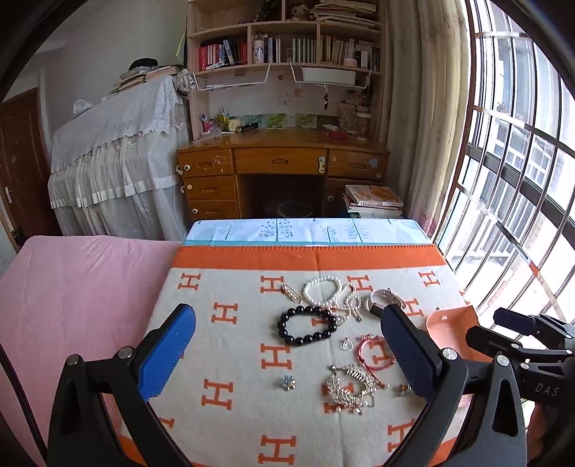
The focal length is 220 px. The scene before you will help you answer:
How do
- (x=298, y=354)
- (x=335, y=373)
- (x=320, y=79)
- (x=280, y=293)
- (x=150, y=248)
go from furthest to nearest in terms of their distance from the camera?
1. (x=320, y=79)
2. (x=150, y=248)
3. (x=280, y=293)
4. (x=298, y=354)
5. (x=335, y=373)

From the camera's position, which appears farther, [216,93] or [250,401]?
[216,93]

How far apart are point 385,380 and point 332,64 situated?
56.04 inches

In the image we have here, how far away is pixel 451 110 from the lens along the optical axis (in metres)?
0.493

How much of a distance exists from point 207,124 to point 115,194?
2.581 feet

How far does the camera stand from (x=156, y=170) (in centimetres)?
108.3

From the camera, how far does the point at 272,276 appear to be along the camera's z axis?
1.460ft

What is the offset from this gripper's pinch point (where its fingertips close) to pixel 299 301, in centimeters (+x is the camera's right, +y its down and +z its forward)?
(2.5, 7.1, 26.1)

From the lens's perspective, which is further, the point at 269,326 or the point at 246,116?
the point at 246,116

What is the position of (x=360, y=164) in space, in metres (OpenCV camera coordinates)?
(0.398, -0.428, 1.091)

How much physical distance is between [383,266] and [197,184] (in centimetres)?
112.9

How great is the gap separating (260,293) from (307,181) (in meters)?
1.093

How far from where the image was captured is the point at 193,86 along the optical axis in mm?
1003

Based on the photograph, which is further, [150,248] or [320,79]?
[320,79]

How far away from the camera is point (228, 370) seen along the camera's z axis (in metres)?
0.289

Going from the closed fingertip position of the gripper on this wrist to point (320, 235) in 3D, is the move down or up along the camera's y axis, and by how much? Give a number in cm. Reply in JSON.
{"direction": "up", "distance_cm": 5.6}

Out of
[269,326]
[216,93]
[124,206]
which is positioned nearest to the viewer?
[269,326]

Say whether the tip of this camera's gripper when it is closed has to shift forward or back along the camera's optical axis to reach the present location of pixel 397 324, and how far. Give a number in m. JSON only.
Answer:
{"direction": "back", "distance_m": 0.040}

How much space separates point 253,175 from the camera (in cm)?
140.6

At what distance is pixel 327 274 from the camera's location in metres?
0.448

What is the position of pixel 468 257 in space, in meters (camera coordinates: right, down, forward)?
(0.820, 0.060, 0.745)

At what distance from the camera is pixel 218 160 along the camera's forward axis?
3.664ft

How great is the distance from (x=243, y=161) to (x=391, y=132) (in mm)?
845

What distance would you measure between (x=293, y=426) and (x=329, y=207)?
1160 mm

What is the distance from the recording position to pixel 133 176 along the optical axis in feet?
3.487

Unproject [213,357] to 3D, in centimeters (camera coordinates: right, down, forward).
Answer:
(-11.5, 18.1, 30.4)

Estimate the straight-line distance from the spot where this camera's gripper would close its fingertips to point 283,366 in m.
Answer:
0.225
